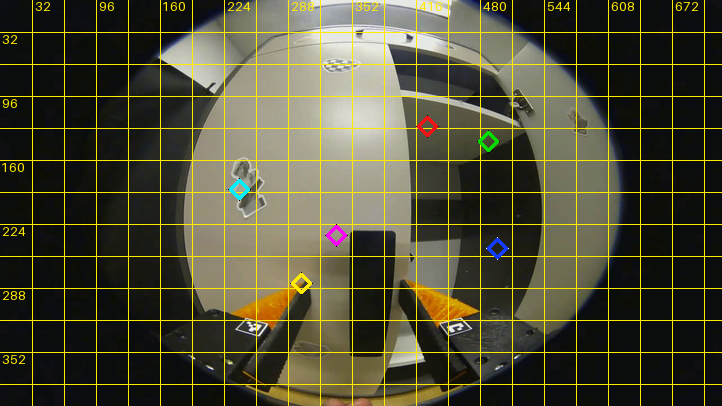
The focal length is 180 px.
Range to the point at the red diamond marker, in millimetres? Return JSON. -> {"value_mm": 249}
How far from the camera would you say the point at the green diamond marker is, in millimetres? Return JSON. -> {"value_mm": 269}
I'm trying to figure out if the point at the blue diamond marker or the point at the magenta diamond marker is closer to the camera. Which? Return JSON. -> {"value": "point at the magenta diamond marker"}
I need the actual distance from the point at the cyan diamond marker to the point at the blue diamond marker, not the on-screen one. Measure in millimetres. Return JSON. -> {"value_mm": 457}
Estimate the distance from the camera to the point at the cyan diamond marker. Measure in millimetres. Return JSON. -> {"value_mm": 143}
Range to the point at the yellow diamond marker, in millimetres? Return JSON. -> {"value_mm": 136}
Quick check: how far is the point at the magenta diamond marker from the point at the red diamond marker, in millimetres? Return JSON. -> {"value_mm": 238}
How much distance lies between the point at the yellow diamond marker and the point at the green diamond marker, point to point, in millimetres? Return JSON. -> {"value_mm": 398}
